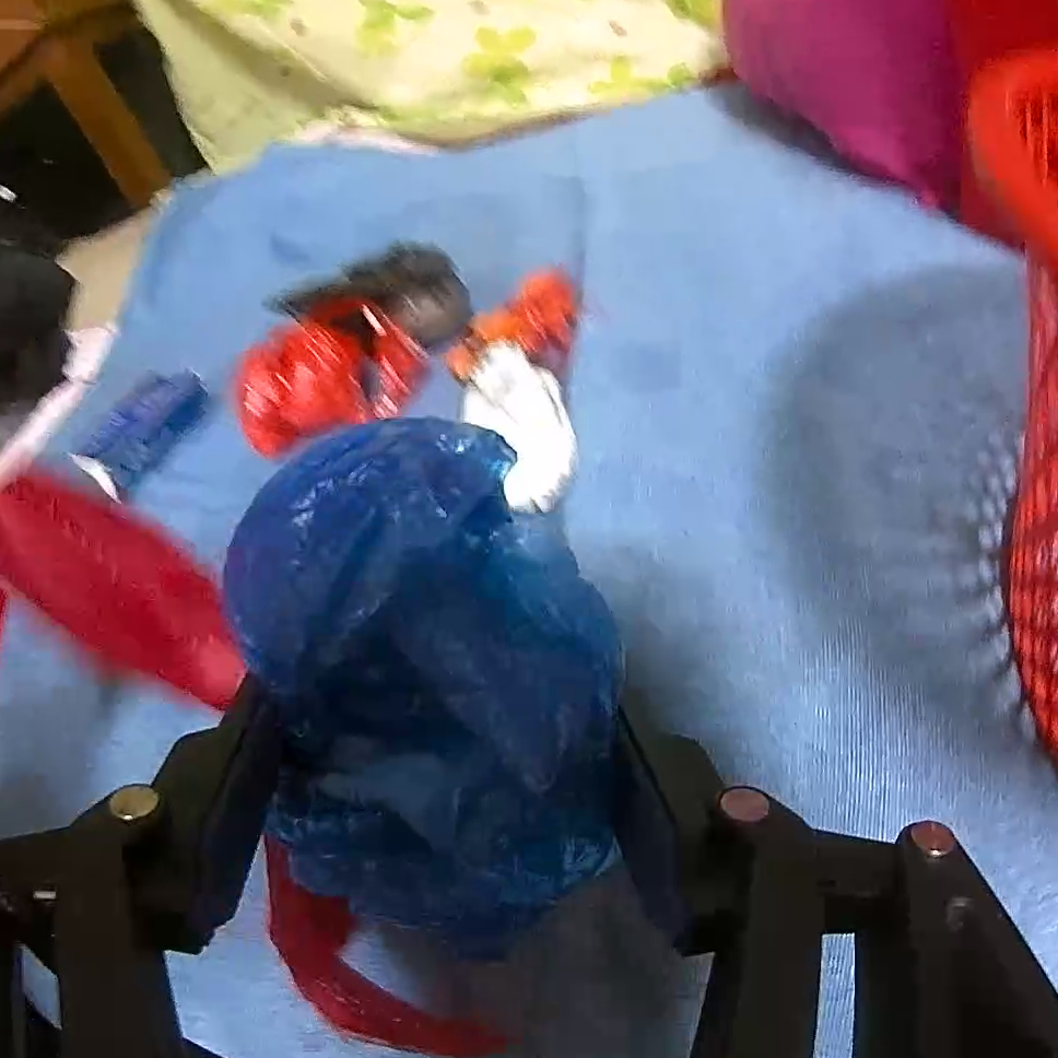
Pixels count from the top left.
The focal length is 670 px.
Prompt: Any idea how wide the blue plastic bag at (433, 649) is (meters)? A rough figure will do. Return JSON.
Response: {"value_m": 0.05}

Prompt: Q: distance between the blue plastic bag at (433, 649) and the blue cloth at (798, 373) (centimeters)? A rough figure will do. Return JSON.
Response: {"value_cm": 22}

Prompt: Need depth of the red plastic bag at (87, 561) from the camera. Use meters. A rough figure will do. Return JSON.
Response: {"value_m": 0.14}

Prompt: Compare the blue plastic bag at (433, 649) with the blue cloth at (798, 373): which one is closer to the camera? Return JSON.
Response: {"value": "blue plastic bag"}

